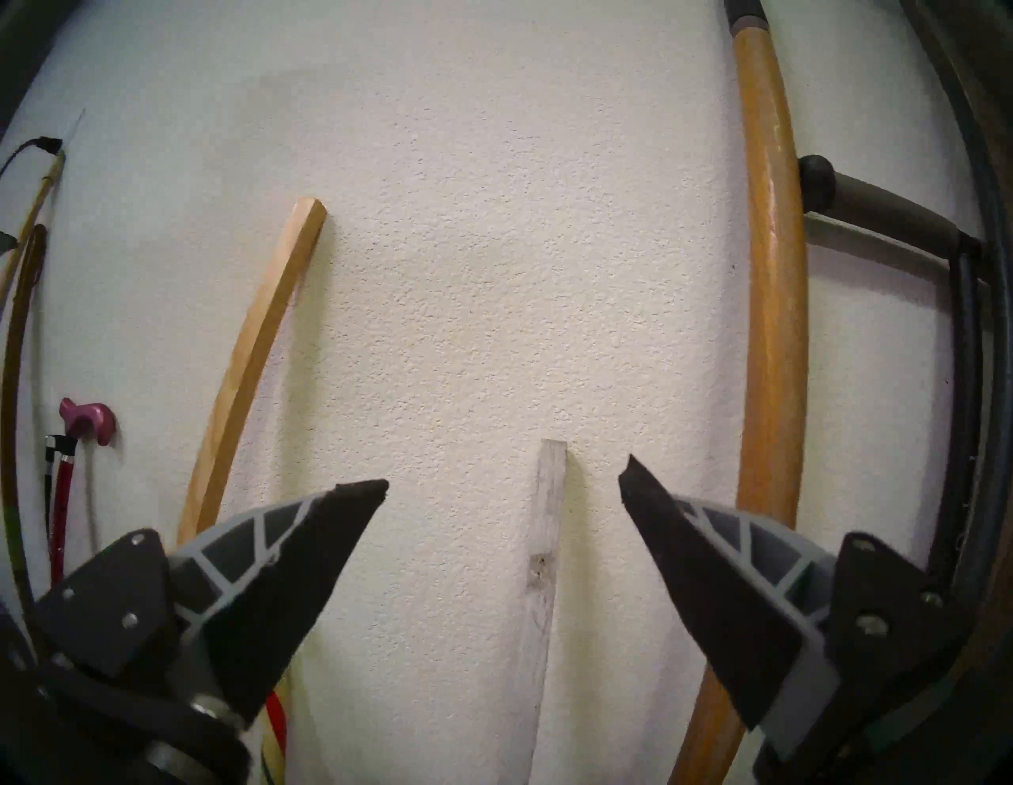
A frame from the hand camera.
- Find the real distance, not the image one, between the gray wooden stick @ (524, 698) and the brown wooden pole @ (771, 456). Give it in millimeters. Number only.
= 204
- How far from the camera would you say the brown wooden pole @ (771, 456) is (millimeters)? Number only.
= 192
